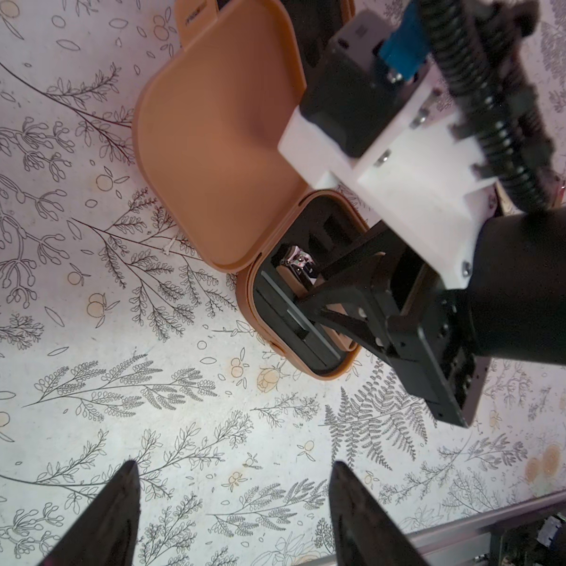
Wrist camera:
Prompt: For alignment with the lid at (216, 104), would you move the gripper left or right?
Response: Left, judging by the image.

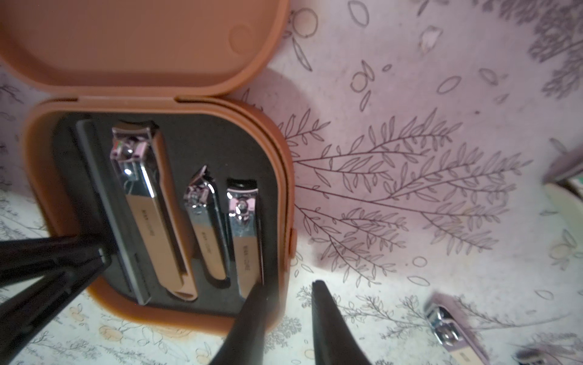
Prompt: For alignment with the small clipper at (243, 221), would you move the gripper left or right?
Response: Left, judging by the image.

